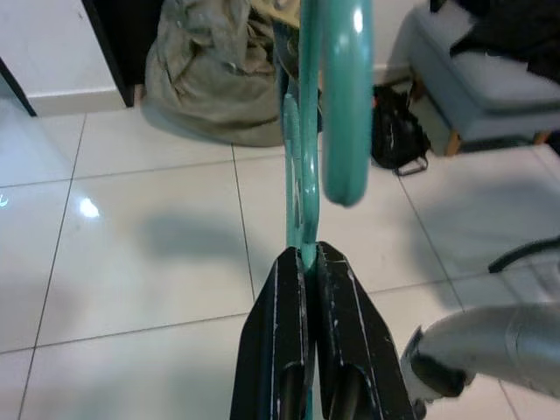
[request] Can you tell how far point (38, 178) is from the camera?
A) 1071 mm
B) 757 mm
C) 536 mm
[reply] A
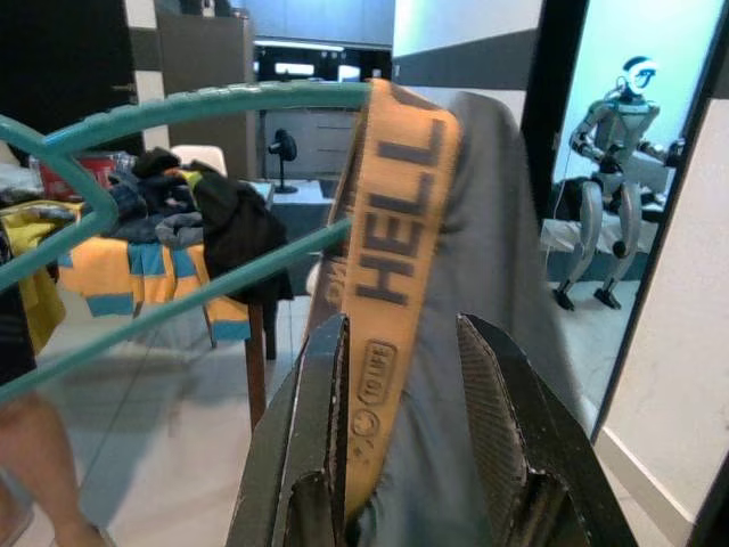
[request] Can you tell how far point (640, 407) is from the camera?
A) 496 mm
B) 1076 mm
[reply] B
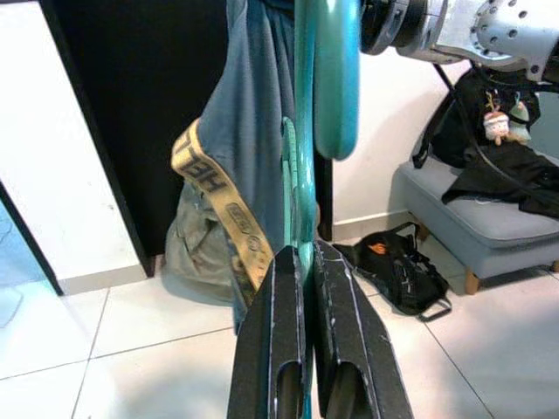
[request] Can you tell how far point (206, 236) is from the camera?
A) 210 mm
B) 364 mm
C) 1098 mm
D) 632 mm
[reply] C
